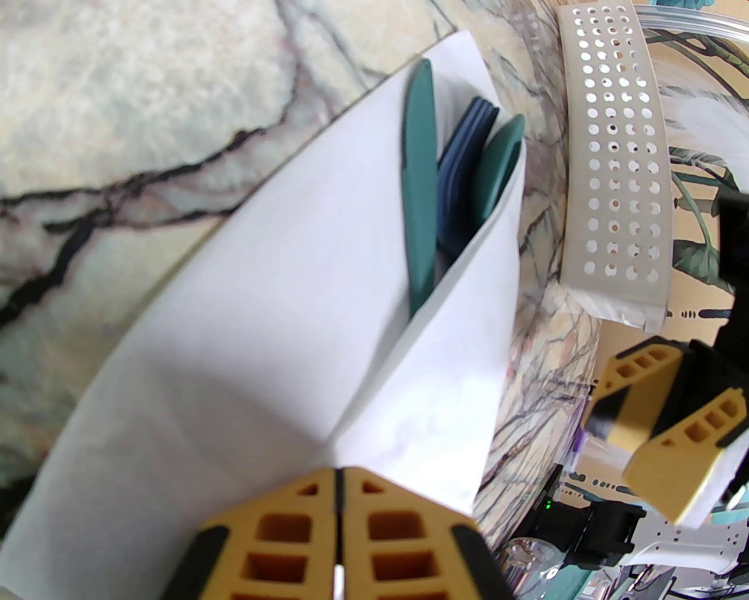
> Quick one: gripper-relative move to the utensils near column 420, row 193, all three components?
Right 27 millimeters, up 60 millimeters and forward 36 millimeters
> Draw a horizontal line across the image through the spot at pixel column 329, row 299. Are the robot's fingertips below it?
Yes
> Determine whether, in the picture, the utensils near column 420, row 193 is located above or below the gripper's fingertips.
Above
